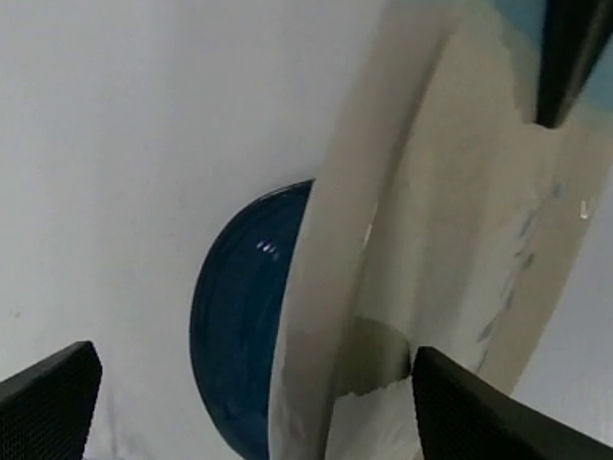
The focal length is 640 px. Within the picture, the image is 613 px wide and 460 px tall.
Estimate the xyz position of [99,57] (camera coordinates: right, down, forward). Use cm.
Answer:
(-14.3, -11.9, 44.4)

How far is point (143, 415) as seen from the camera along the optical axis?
1.293 feet

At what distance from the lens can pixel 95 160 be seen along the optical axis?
1.418 feet

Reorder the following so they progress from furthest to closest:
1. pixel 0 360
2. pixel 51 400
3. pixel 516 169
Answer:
pixel 0 360 → pixel 516 169 → pixel 51 400

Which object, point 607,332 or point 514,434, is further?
point 607,332

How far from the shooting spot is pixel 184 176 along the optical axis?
41.5cm

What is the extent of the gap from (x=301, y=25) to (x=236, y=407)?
0.239 meters

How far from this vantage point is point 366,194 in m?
0.092

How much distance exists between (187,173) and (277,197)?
0.079 m

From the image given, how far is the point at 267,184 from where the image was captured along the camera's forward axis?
401mm

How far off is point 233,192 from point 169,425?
0.499 feet

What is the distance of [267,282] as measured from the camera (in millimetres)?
361

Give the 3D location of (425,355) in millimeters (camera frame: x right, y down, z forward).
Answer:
(26, 28, 140)

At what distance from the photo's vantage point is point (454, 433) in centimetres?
11.2

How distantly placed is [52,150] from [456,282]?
1.172 ft

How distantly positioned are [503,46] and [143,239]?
1.053ft

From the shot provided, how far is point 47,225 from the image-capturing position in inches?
17.04

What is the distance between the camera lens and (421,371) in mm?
139

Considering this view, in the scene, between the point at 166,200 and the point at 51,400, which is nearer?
the point at 51,400

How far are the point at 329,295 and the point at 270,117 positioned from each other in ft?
1.056

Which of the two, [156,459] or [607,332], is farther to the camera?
[156,459]

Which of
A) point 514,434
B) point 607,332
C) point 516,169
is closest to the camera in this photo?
point 514,434

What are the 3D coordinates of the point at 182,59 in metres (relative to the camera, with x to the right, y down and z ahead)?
(-0.082, -0.112, 0.429)
